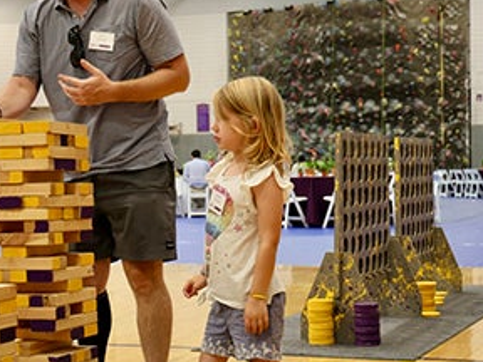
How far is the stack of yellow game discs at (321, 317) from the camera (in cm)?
532.0
